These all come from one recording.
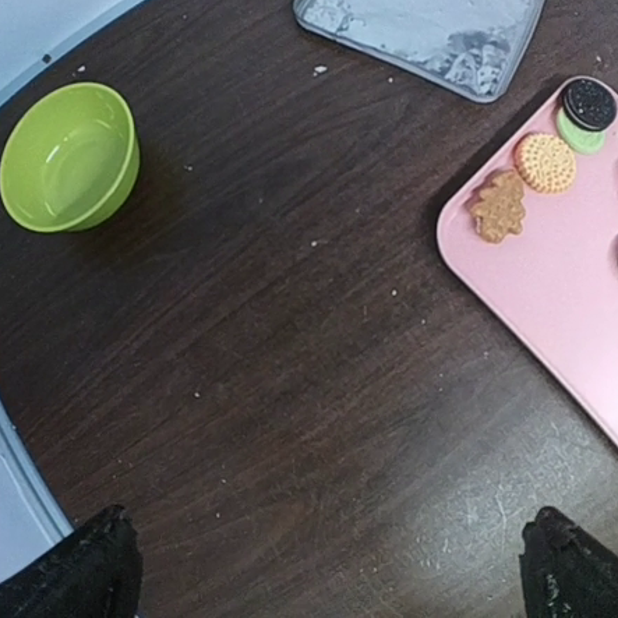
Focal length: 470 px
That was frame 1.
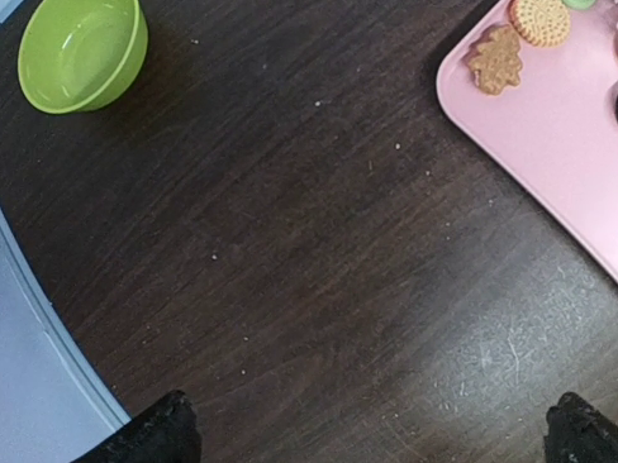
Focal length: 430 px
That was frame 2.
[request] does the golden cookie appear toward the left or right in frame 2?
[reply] right
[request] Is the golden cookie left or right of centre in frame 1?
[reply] right
